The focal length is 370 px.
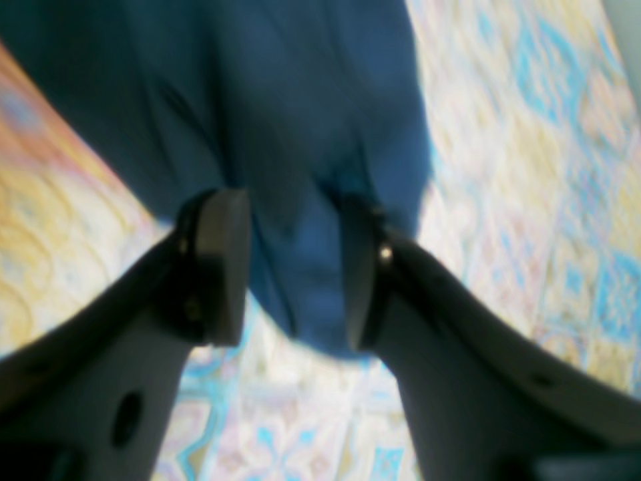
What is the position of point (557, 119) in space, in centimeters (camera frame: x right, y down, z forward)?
(23.6, -12.1, 38.7)

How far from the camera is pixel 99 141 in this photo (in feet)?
0.586

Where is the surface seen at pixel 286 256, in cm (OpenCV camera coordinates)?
(-2.1, 0.9, 21.9)

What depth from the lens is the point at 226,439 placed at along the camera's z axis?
226mm

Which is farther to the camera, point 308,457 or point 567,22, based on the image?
point 567,22

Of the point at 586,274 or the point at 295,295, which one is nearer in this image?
the point at 295,295

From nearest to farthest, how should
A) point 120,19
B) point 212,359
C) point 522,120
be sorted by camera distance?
1. point 120,19
2. point 212,359
3. point 522,120

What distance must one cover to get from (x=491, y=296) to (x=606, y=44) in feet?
1.036

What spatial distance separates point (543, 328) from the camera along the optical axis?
1.225 feet

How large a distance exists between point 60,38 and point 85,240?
0.100 metres

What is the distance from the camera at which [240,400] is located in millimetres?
231

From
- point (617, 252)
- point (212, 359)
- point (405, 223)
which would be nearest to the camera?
point (212, 359)

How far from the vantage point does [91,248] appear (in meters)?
0.190

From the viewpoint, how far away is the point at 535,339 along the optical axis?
0.367m

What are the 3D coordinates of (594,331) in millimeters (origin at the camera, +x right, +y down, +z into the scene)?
(290, 97, 414)

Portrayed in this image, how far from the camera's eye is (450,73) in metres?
0.317

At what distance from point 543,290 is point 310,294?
0.265 meters

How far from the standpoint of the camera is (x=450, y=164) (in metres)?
0.318

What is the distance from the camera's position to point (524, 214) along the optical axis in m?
0.363

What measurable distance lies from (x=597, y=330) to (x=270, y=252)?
0.393m

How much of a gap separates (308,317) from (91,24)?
198mm

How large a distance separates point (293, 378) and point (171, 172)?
0.514ft

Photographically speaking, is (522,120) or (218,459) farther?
(522,120)
